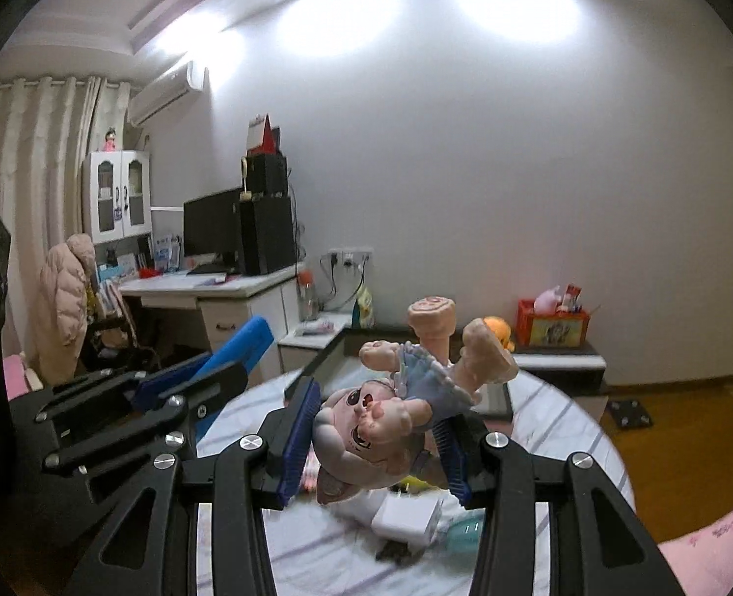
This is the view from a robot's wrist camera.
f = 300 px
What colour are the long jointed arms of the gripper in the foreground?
The gripper's arms are black.
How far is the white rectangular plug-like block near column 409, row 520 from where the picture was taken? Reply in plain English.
I'd estimate 19.3cm.
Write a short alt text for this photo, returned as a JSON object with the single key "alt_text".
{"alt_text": "A gripper holds a small doll figurine sideways above a round marble-patterned table in a room with a desk and a computer monitor."}
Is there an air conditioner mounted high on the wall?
Yes, an air conditioner is mounted high on the wall at the upper left.
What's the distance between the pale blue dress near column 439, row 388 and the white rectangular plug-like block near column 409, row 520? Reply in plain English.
Roughly 19.1cm.
